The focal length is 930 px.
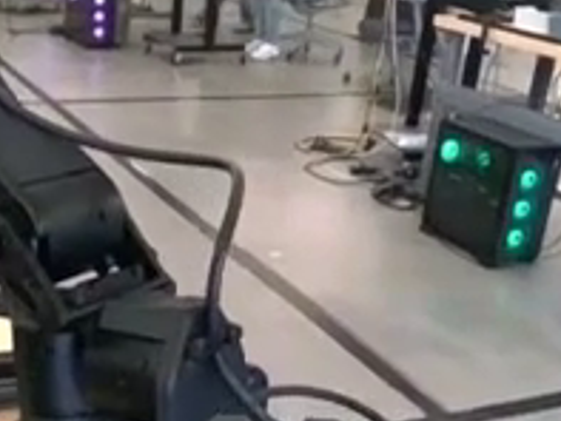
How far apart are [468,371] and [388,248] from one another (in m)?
0.987

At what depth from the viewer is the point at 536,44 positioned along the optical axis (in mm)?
3610

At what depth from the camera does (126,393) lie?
0.437 meters

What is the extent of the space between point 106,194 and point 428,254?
334.3cm

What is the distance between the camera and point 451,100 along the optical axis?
4.082 meters

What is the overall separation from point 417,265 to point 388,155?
4.166ft

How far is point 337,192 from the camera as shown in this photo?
439.6 cm

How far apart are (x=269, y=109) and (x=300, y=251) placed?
2197mm

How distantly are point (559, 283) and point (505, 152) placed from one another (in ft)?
1.779

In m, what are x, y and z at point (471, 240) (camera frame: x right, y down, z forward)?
(0.754, 0.128, 3.798)

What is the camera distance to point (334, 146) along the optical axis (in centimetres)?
500.0

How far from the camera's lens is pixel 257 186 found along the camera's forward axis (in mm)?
4376

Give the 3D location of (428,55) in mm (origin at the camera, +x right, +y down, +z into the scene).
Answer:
(708, -745, 4694)

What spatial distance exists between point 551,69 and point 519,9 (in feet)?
0.988

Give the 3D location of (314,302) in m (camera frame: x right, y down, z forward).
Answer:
(0.112, 0.324, 3.212)

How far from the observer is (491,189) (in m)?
3.688

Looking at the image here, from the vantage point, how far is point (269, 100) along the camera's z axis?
5.894 meters

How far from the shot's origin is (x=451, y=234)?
3.894m
